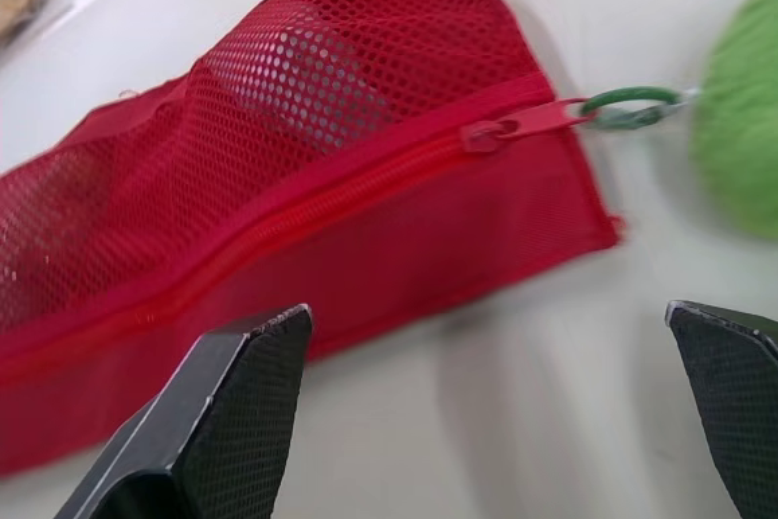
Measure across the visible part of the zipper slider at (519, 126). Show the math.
Actual span ≈ 2.5 cm
Endpoints: (463, 143), (568, 113)
Span in the image = √((568 - 463)² + (143 - 113)²) = 109 px
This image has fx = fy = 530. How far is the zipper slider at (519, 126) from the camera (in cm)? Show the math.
Depth = focal length · actual span / span in the image = 530 · 2.5 / 109 = 12.2 cm
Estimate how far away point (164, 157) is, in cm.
17.3
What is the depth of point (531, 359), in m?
0.120
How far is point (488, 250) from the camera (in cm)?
12.1
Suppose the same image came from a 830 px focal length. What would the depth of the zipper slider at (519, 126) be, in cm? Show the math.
Depth = focal length · actual span / span in the image = 830 · 2.5 / 109 = 19.0 cm
